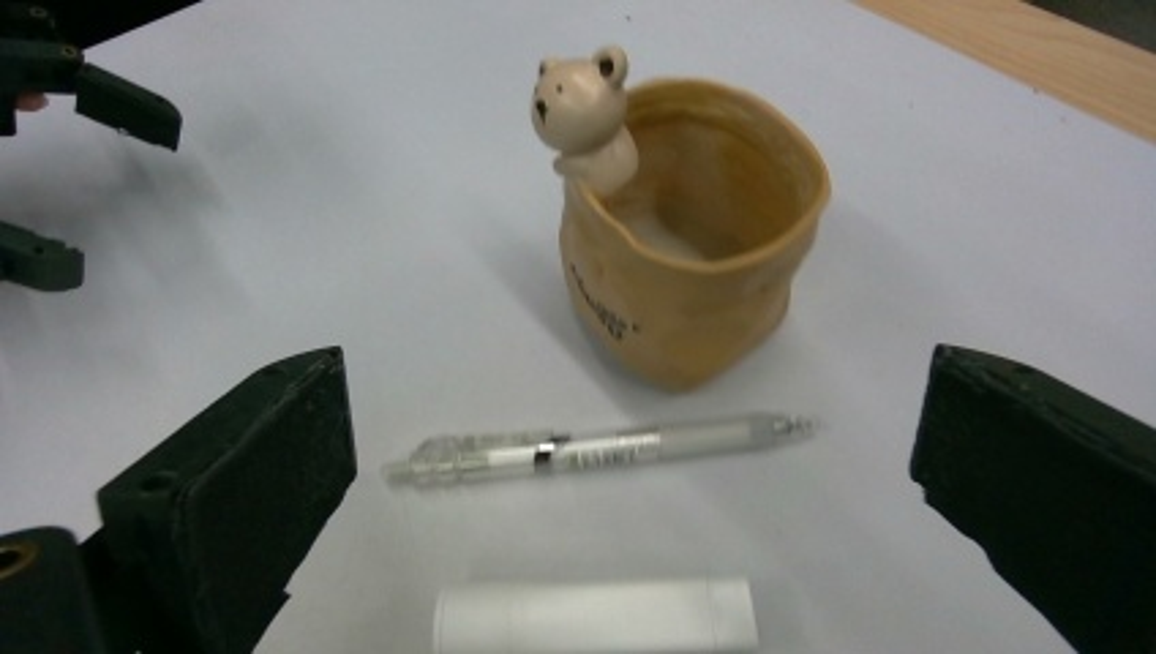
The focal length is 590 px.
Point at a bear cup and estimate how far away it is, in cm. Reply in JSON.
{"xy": [696, 282], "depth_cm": 15.6}
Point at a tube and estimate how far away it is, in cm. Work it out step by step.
Location: (595, 617)
Edge pixels: (434, 614), (756, 614)
Size in pixels = 756 − 434 = 322 px
True size ≈ 8.9 cm
Distance = focal length × true size / size in pixels = 590 × 8.9 / 322 = 16.3 cm
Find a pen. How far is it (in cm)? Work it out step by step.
Location: (601, 450)
Edge pixels: (382, 468), (811, 421)
Size in pixels = √((811 − 382)² + (468 − 421)²) = 432 px
True size ≈ 15.3 cm
Distance = focal length × true size / size in pixels = 590 × 15.3 / 432 = 20.9 cm
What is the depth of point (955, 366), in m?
0.079
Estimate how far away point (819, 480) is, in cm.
19.7
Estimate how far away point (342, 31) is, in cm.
36.4
